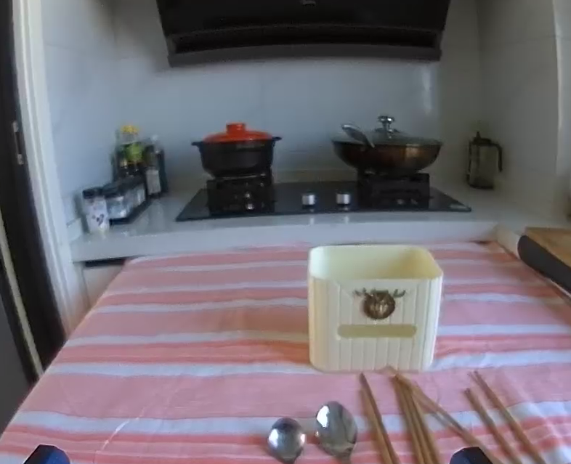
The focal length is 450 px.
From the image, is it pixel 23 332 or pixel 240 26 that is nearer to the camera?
pixel 23 332

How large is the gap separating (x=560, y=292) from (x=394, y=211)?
18.15 inches

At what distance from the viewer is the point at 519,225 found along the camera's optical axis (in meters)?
0.97

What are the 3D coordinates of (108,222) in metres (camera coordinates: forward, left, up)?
(1.058, 0.435, 0.035)

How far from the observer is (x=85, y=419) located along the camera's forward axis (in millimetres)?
445

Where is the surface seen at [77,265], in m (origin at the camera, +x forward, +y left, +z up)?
(0.994, 0.496, -0.065)

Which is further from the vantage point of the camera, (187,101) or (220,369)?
(187,101)

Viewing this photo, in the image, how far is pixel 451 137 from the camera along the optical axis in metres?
1.51

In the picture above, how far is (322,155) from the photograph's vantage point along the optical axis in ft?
5.02

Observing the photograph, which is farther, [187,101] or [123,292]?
[187,101]

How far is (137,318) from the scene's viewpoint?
2.272 feet

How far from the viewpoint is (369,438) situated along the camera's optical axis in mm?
412

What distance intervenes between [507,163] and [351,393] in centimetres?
113.7

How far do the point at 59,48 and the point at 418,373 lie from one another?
41.70 inches

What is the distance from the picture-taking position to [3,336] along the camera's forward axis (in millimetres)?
969

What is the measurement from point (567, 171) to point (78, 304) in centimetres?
131.9

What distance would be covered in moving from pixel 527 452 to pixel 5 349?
1160mm

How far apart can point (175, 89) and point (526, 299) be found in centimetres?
123.7

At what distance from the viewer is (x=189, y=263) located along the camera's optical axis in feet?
3.07

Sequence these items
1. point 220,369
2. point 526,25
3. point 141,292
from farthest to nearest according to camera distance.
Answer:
point 526,25
point 141,292
point 220,369

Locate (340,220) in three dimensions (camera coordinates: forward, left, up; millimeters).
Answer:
(1018, -124, 28)

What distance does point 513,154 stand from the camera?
4.205 ft

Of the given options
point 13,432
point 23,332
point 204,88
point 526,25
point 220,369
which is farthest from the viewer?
point 204,88
